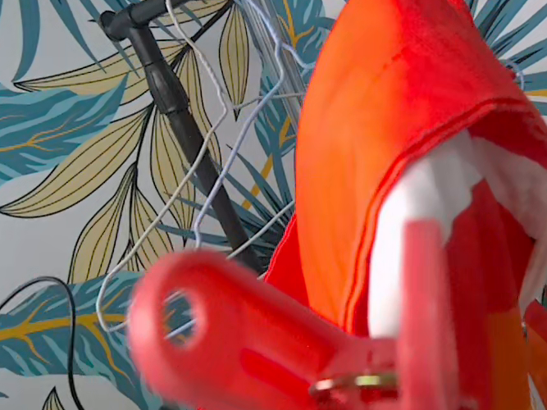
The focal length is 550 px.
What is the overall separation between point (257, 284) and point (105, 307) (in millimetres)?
828

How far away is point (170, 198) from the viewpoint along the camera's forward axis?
0.90 metres

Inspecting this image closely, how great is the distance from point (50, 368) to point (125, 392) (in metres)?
0.11

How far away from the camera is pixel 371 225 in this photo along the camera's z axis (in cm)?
9.3

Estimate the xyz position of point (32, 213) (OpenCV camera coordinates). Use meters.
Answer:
(-0.303, 0.010, 0.816)

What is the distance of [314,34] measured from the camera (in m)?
0.92

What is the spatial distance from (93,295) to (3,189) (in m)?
0.17

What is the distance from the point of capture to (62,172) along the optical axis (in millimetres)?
832

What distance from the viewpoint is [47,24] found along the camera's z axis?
818mm

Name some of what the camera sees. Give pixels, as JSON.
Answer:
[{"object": "red clothespin", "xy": [302, 371]}]

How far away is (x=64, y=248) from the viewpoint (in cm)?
83.8

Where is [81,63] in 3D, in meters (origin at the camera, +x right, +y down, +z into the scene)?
(-0.252, -0.183, 0.839)

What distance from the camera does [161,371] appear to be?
75 millimetres

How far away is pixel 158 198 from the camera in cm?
90.2

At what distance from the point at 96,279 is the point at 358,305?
811mm
